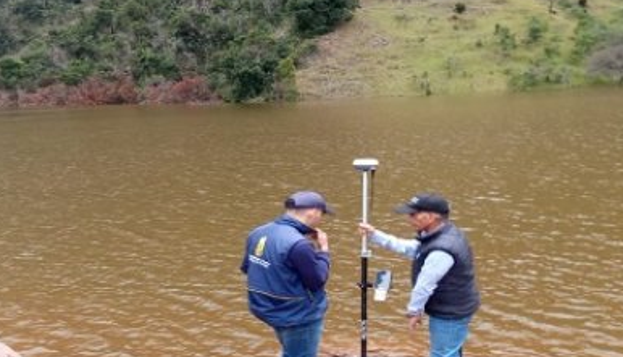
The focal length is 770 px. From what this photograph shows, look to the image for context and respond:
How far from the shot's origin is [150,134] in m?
50.3

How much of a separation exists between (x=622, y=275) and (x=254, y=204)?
1234 centimetres

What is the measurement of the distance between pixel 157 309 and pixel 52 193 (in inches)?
621

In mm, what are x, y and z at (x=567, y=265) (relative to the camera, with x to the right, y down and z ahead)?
(5490, 1881, 16771)

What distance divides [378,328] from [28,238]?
1239 cm

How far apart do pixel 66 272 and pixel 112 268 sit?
1.04 meters

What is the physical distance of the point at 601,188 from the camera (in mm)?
25096

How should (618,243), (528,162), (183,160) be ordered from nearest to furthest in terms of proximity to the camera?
(618,243) < (528,162) < (183,160)

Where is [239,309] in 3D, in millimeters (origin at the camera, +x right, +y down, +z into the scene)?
(-1390, 2518, 14748)

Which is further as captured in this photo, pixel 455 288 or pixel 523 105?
pixel 523 105

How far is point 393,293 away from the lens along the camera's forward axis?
1555 centimetres

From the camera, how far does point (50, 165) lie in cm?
3699

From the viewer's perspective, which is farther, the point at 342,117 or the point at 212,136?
the point at 342,117

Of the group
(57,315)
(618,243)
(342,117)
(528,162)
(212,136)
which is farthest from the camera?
(342,117)

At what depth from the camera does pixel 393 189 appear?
26.1 metres

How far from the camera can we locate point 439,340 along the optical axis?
337 inches

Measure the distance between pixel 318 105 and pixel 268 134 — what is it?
2537 centimetres

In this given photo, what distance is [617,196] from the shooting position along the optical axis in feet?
77.8

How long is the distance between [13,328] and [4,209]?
43.0 feet

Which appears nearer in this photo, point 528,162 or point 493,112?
point 528,162

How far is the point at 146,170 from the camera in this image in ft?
112

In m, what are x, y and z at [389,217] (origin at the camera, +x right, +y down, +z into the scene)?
(2.28, 1.14, 22.67)

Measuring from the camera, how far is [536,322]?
13.4 meters
